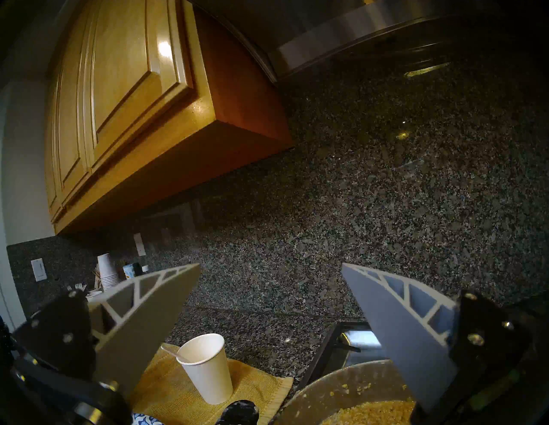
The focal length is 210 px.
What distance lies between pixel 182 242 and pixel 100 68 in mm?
611

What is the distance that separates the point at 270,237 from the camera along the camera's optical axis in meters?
0.592

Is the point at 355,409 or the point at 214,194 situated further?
the point at 214,194

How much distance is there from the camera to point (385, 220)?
0.445 meters

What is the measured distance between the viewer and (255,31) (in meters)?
0.363

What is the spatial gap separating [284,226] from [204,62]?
40.8cm

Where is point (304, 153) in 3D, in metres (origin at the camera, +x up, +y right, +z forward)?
(0.145, 0.074, 0.510)

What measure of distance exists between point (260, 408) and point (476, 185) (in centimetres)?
56.5

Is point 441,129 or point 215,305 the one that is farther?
point 215,305

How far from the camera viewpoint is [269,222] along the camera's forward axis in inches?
23.06

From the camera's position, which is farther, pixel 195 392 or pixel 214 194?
pixel 214 194

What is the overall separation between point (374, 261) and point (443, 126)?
32.0cm

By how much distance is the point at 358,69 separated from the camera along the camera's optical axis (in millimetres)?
419

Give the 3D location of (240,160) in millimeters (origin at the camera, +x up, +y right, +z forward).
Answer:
(131, -86, 527)

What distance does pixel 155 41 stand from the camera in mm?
289

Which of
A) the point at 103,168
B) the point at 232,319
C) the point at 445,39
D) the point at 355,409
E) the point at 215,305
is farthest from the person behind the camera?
the point at 215,305

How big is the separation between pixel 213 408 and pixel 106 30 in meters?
0.877

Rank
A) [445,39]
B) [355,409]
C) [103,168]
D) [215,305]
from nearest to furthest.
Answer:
[355,409], [445,39], [103,168], [215,305]

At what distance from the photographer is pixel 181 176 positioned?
532 mm

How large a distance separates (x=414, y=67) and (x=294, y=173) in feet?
1.156

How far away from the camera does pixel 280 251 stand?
0.581 metres

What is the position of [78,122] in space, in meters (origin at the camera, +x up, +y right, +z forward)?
(0.263, -0.573, 0.494)

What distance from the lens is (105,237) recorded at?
45.85 inches
